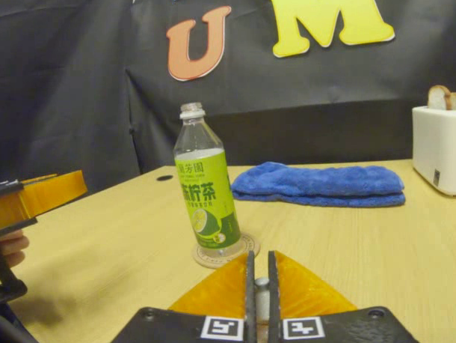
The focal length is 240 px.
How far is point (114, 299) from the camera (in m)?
0.18
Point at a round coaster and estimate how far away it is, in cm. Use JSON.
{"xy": [203, 257], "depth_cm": 26.9}
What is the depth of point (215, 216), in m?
0.26
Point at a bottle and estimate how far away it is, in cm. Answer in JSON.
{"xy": [199, 163], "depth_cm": 25.1}
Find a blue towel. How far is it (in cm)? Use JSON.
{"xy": [342, 186], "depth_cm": 40.3}
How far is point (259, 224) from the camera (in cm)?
36.2
